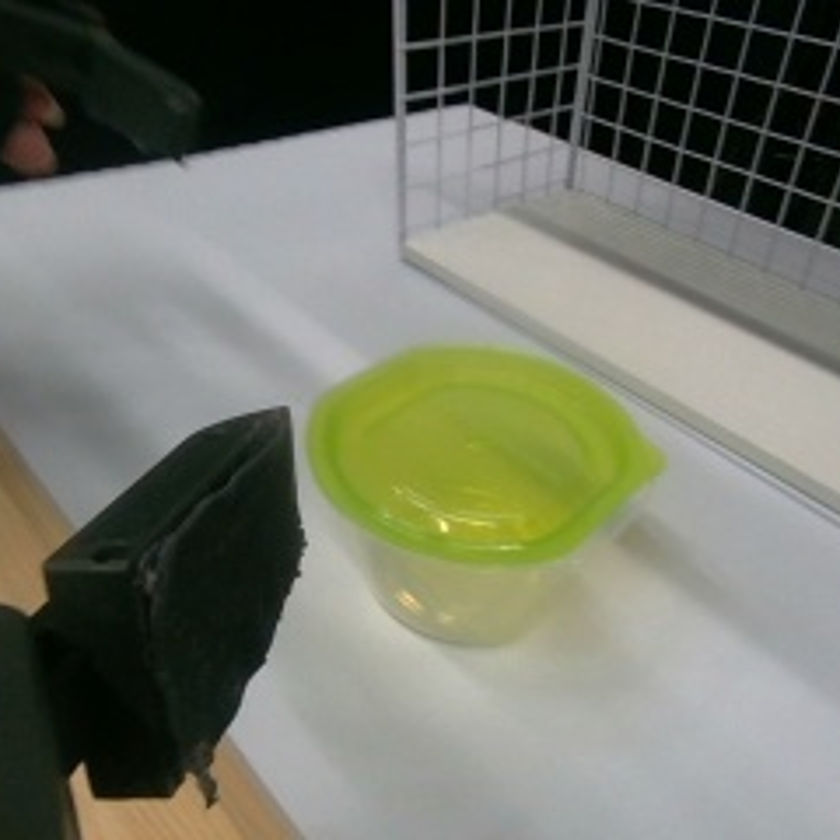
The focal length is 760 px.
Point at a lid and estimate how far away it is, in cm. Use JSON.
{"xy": [481, 460], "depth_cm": 25.1}
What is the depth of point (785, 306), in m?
0.431
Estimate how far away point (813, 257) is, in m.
0.513
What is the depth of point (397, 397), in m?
0.265
